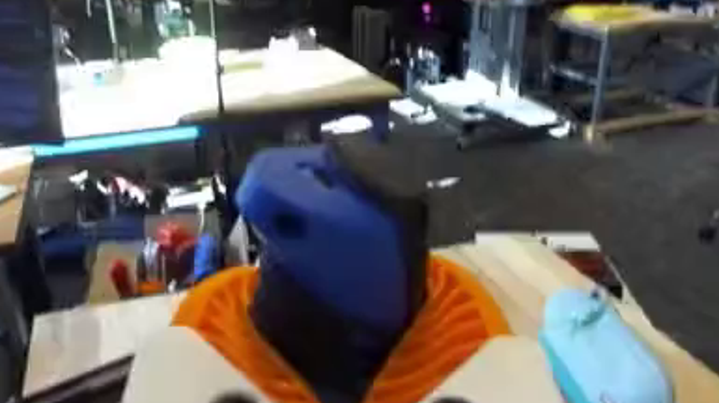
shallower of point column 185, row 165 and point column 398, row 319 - point column 398, row 319
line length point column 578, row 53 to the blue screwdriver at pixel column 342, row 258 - 4.14 m
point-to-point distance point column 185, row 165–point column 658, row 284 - 1.92 m
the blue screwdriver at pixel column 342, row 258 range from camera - 0.15 m
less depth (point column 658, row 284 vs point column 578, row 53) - point column 658, row 284
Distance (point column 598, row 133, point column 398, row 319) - 3.96 m
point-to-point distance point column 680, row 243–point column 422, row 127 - 1.69 m
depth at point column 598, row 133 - 3.87 m
